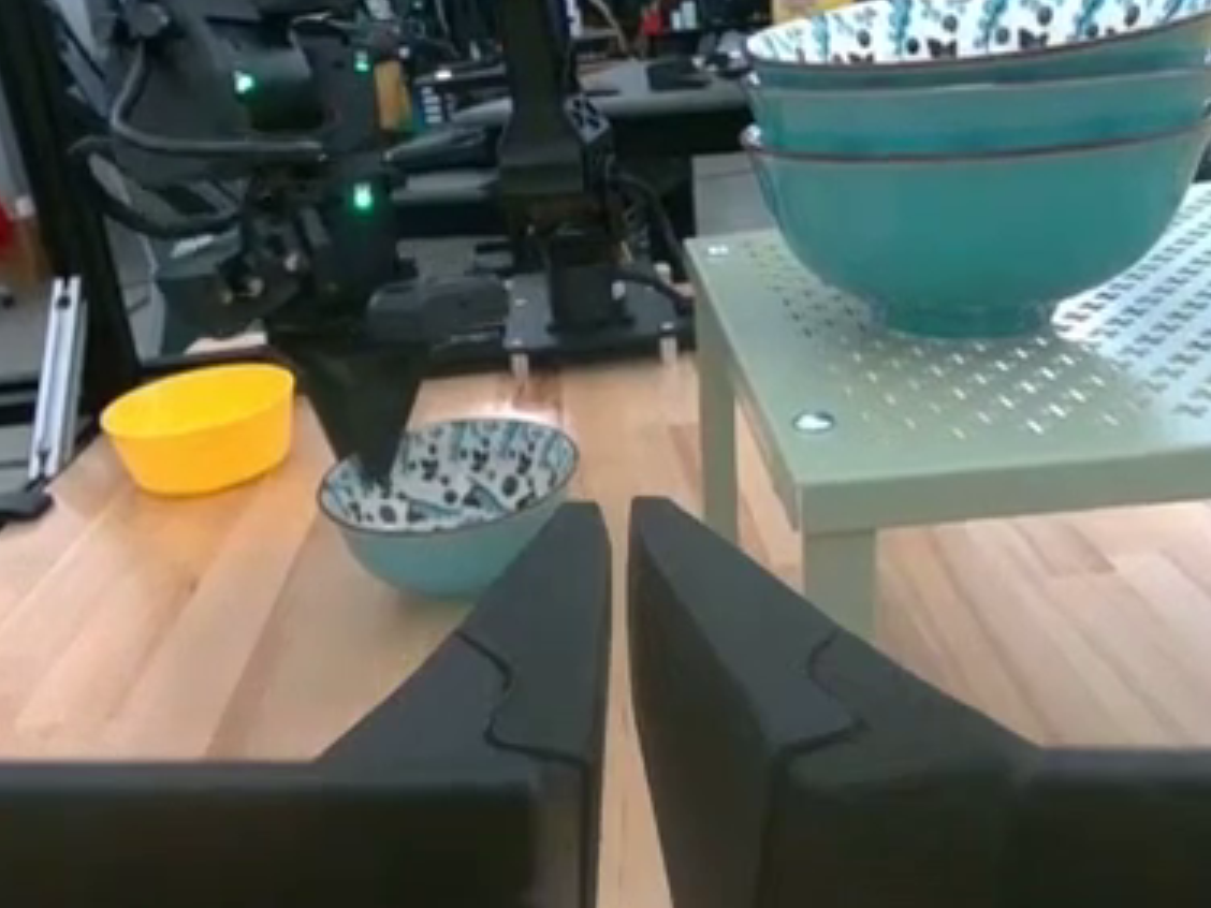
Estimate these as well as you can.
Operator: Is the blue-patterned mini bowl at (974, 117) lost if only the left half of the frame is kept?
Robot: yes
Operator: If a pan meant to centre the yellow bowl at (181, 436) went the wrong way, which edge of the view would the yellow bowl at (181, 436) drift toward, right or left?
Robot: left
